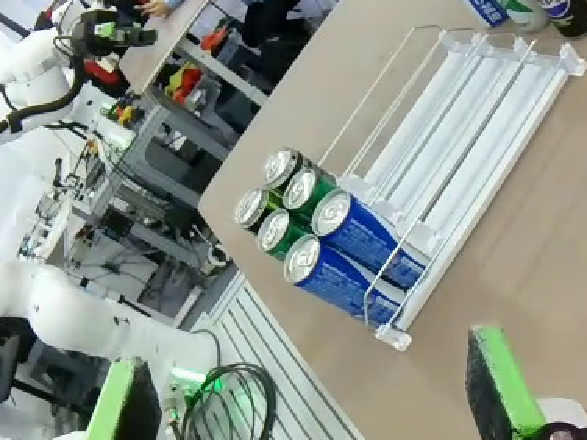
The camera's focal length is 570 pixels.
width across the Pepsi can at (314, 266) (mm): 47
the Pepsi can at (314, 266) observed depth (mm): 527
